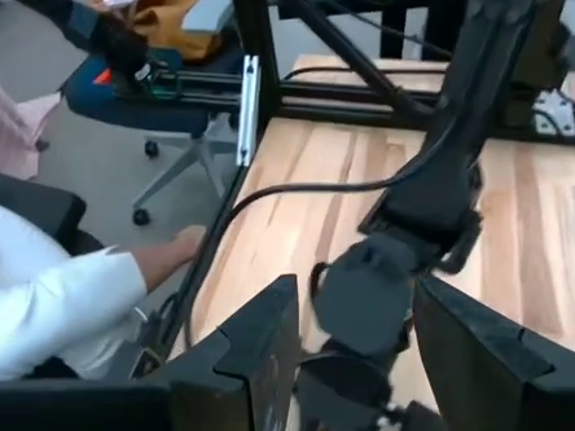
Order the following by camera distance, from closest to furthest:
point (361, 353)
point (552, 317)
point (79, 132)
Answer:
point (361, 353) → point (552, 317) → point (79, 132)

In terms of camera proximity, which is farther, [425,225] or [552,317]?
[552,317]

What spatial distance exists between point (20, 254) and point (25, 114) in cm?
185.4

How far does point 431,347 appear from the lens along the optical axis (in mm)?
88

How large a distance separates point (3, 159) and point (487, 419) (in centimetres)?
227.6

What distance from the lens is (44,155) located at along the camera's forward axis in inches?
83.16

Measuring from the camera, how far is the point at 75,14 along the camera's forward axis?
621mm

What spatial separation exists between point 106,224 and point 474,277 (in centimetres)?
161.8

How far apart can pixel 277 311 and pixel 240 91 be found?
2.215ft

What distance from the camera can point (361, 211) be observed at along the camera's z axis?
54.6 cm

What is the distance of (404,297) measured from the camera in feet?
0.854

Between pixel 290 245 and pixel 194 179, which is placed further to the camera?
pixel 194 179

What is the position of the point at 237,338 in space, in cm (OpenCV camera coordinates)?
(-0.8, 2.1, 7.0)

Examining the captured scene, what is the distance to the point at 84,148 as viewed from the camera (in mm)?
2107

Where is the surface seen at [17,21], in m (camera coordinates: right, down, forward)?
(-1.907, -1.376, 3.110)

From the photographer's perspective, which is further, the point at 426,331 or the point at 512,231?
the point at 512,231

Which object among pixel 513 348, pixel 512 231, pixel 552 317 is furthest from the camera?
pixel 512 231

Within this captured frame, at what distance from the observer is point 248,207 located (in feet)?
1.889

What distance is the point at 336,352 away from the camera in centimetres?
28.4

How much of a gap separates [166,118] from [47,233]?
51.9 centimetres

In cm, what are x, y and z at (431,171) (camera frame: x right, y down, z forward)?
(11.1, -3.4, 31.4)

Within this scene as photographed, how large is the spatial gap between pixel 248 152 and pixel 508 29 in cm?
42.0

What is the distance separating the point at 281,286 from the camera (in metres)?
0.095
